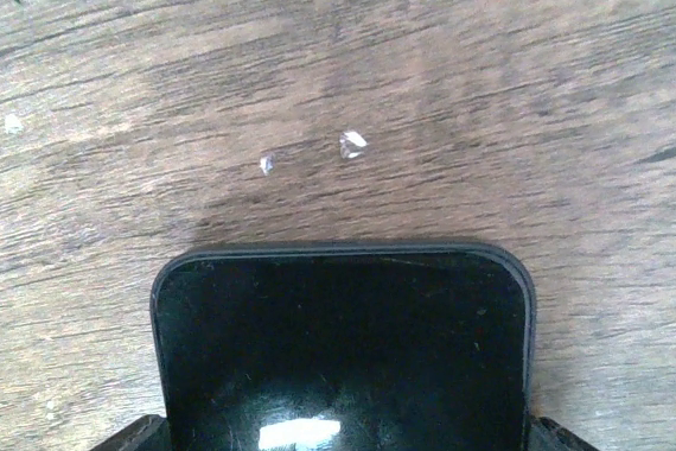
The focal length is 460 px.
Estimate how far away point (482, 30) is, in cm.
7.8
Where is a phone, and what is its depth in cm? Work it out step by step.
Location: (345, 383)
Opposite edges: (166, 403), (525, 403)
Span in pixels = 525 - 166 = 359 px
Real span ≈ 7.0 cm
Depth = focal length * real span / span in pixels = 460 * 7.0 / 359 = 9.0 cm
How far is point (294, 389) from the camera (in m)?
0.089
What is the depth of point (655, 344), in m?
0.087
